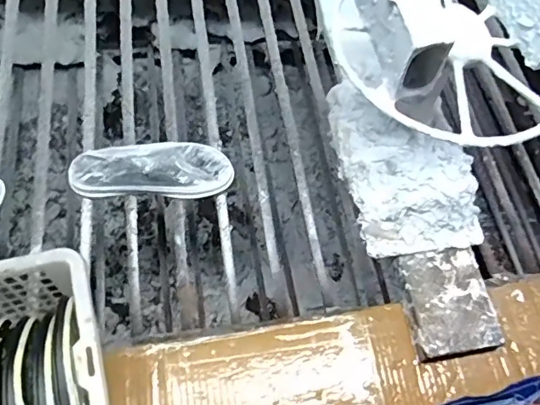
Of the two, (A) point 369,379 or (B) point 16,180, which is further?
(B) point 16,180

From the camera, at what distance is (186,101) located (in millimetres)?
1422

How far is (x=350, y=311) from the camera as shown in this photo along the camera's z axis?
0.66m

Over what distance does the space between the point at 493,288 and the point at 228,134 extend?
90.8 cm

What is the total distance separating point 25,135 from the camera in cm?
129.8

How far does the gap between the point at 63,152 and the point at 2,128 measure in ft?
0.47

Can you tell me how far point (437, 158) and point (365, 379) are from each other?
312 millimetres

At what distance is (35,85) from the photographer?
4.249 feet

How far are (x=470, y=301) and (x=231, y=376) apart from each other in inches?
12.65

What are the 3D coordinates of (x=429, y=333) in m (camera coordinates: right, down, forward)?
(0.202, 0.165, 0.627)

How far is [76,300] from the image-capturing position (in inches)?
19.26

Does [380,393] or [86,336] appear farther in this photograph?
[380,393]

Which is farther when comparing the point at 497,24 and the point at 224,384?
the point at 224,384

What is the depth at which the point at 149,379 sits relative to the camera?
61.9cm

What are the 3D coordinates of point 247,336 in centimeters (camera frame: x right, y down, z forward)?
(-2.8, 16.9, 64.4)

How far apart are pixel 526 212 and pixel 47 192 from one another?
119.0 centimetres

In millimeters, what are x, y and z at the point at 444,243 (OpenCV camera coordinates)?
(238, 56, 675)

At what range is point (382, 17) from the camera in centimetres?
49.3

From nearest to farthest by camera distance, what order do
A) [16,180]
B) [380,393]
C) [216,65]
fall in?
[380,393] < [16,180] < [216,65]

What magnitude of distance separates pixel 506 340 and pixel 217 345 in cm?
37.4

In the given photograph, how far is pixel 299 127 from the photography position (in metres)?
1.54

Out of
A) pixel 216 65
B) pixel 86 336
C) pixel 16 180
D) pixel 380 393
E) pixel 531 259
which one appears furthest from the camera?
pixel 216 65

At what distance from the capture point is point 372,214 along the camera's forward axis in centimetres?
68.2
